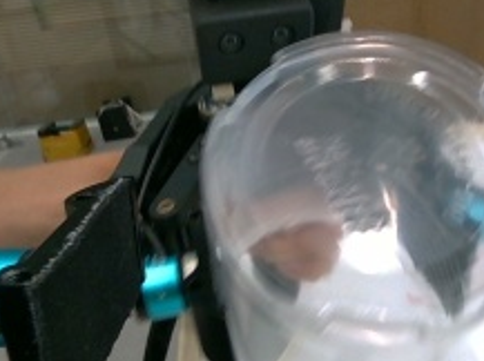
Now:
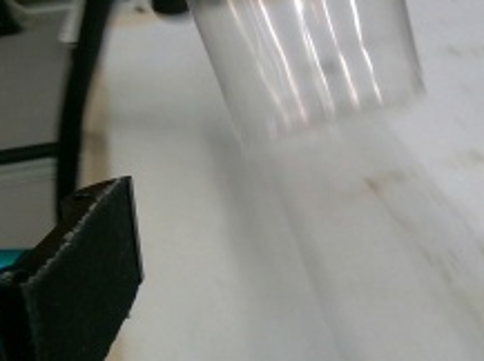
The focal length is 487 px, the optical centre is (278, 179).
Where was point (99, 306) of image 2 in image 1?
on the gripper
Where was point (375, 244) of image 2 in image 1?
out of view
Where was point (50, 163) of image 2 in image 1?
hidden
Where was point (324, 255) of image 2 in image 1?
out of view
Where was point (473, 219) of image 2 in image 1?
out of view
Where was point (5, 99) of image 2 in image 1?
hidden
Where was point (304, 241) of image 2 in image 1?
out of view
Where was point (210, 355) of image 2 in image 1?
out of view
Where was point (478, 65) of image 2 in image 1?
out of view
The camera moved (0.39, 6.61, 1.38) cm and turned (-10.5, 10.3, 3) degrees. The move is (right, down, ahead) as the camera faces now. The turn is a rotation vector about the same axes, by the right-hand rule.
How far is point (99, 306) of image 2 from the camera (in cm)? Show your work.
Match in image 1: it moves with the camera, so can't triangulate
Depth by eye ≈ 8.2 cm
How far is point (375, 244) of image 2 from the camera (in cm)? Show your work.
Match in image 1: out of view, so can't triangulate
Depth by eye ≈ 23.5 cm
